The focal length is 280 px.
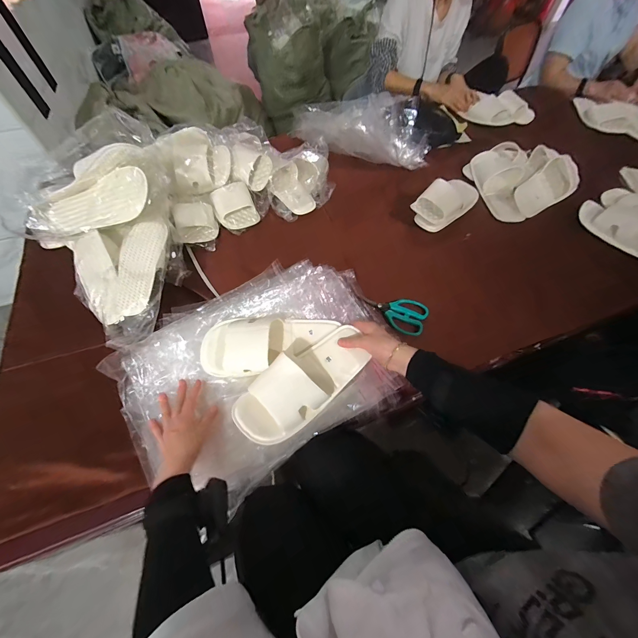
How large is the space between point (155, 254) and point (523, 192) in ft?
3.146

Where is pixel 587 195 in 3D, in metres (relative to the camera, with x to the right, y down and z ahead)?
(0.742, -0.342, 0.773)

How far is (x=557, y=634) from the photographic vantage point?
19.4 centimetres

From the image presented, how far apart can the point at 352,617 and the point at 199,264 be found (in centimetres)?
68.5

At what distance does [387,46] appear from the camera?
104.6cm

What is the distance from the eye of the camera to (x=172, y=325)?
0.546 metres

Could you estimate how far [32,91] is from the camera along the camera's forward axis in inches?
42.25

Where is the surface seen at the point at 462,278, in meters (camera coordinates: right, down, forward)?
(0.437, -0.123, 0.851)

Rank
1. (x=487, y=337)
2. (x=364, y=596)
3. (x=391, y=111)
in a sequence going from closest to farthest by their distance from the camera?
(x=364, y=596) < (x=391, y=111) < (x=487, y=337)

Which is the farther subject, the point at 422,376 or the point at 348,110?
the point at 348,110

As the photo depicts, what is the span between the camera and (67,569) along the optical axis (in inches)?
40.60

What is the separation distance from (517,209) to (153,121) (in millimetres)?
1732

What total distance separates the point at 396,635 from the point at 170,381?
1.539 feet

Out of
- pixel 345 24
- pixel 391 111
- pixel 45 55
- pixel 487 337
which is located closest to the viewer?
pixel 391 111

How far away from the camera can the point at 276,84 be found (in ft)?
5.697

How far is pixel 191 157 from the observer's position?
0.724 metres

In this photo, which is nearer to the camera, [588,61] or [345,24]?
[588,61]

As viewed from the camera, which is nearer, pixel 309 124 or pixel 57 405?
pixel 57 405

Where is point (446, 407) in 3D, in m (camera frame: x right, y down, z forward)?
(0.193, 0.135, 0.423)

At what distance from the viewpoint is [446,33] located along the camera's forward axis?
1103 mm

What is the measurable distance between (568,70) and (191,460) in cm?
214.2

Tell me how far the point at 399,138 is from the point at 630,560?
0.963m

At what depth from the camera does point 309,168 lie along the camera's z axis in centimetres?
81.8
